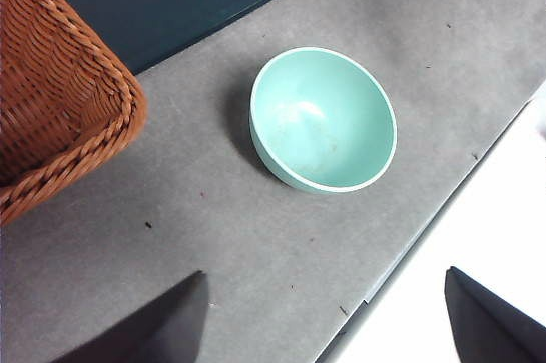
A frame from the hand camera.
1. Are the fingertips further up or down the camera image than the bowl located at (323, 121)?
The fingertips are further down in the camera image.
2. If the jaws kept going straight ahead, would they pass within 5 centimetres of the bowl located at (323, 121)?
yep
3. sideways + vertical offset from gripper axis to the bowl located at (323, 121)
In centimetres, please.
Move the gripper 0.6 centimetres left and 2.7 centimetres down.
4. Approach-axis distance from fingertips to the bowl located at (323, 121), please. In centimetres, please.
Something like 28.8 centimetres.
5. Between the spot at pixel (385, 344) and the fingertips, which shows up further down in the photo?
The spot at pixel (385, 344) is further down in the photo.
